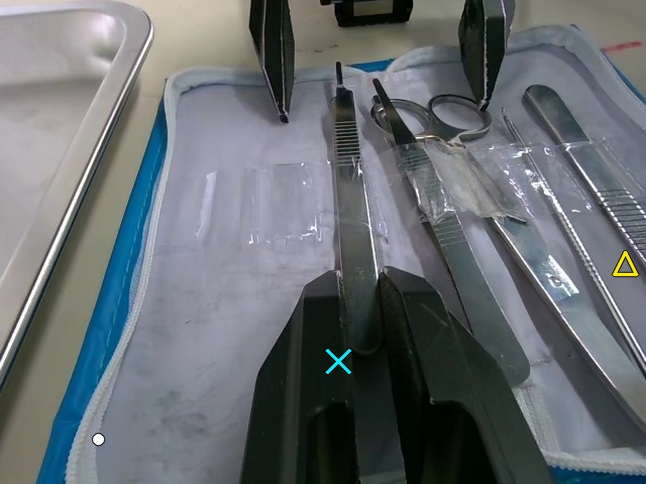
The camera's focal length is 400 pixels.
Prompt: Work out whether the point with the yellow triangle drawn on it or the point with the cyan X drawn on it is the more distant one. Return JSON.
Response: {"answer": "point with the yellow triangle drawn on it"}

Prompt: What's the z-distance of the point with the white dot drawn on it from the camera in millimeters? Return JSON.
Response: {"answer_mm": 84}

